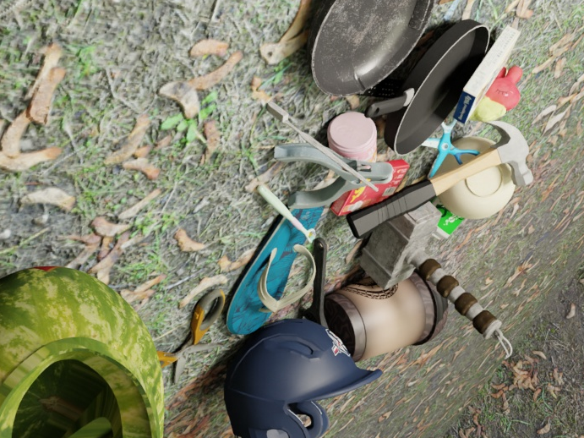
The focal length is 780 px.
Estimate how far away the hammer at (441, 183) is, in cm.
127.1
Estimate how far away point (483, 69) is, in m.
1.200
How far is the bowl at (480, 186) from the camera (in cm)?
136.5
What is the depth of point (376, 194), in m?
1.250
